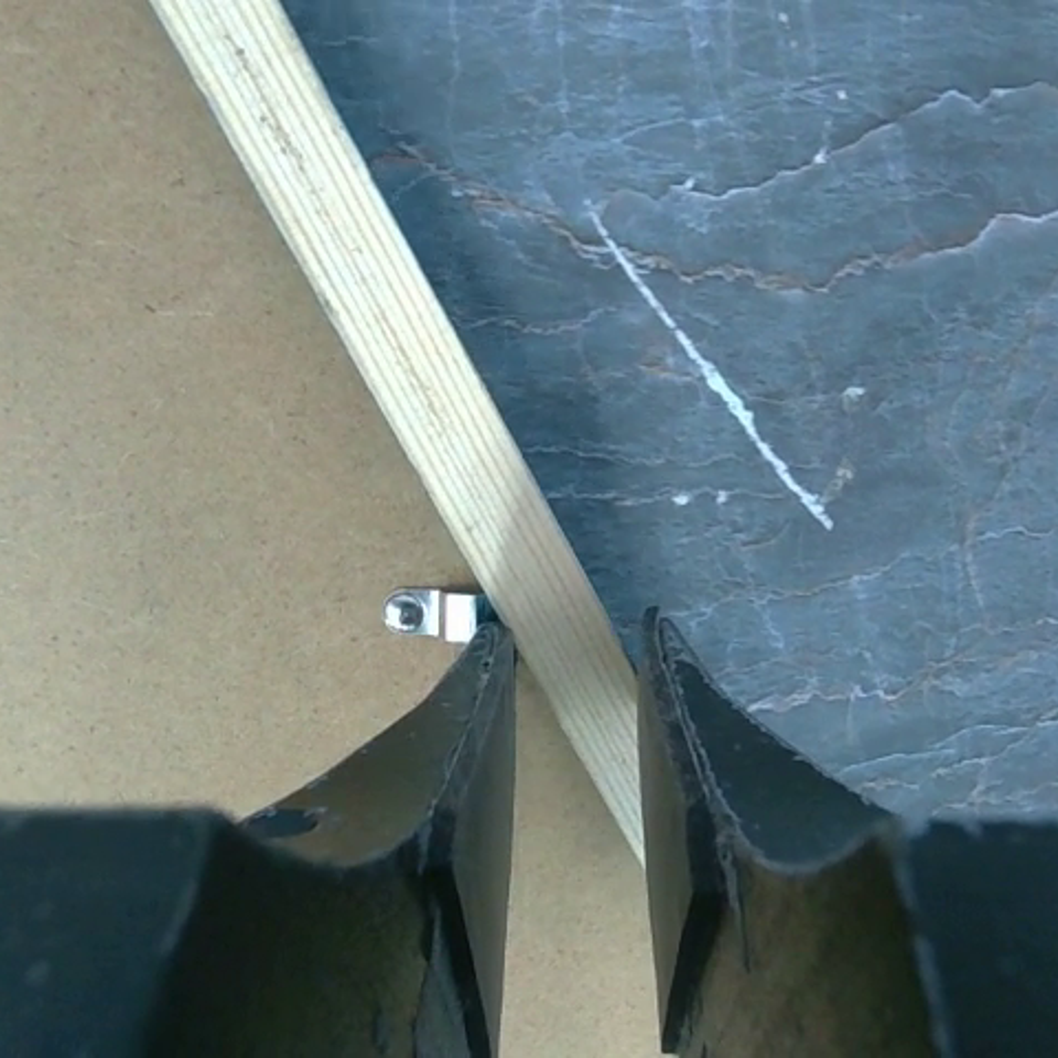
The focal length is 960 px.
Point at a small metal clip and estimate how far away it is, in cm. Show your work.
Position in the image: (426, 611)
Edges: (384, 609), (491, 620)
Apparent size = sqrt((491 - 384)^2 + (620 - 609)^2) = 108 px
True size: about 1.7 cm
Distance from the camera = focal length * true size / apparent size = 960 * 1.7 / 108 = 15.1 cm
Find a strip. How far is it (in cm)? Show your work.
Position in the image: (433, 369)
Edges: (394, 430), (480, 382)
Apparent size = sqrt((480 - 394)^2 + (430 - 382)^2) = 98 px
True size: about 1.4 cm
Distance from the camera = focal length * true size / apparent size = 960 * 1.4 / 98 = 13.7 cm
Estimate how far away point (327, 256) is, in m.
0.130
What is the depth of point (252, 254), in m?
0.137
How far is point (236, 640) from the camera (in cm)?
14.7
